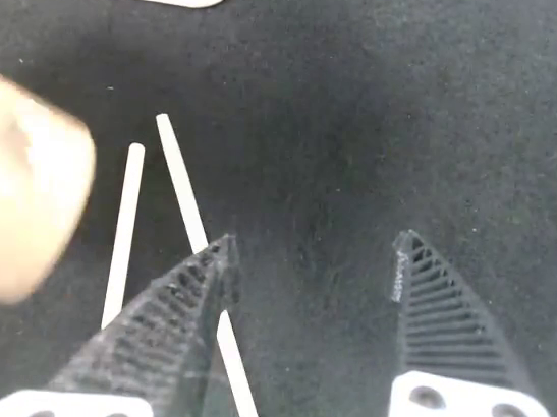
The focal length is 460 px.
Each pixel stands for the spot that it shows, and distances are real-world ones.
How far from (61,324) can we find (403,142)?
0.465 ft

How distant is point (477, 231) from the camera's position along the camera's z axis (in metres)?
0.175

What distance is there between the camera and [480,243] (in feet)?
0.571

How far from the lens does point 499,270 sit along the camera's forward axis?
6.82 inches

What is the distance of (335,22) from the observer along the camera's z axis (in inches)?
7.16

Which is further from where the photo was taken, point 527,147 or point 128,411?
point 527,147

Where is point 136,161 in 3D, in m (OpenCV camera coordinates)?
(-0.053, -0.018, 0.172)

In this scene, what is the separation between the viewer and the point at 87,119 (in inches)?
6.82

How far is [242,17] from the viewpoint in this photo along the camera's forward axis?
0.592 ft

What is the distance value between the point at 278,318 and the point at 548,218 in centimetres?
10.8

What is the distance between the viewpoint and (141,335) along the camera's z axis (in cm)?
9.6

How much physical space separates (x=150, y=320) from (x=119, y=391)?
0.018 metres

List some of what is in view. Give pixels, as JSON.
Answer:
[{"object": "held cup", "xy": [12, 197]}]

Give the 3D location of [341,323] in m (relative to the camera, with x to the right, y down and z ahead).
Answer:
(0.023, 0.041, 0.168)

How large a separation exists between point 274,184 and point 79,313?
8.3 centimetres

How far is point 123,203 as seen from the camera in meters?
0.170
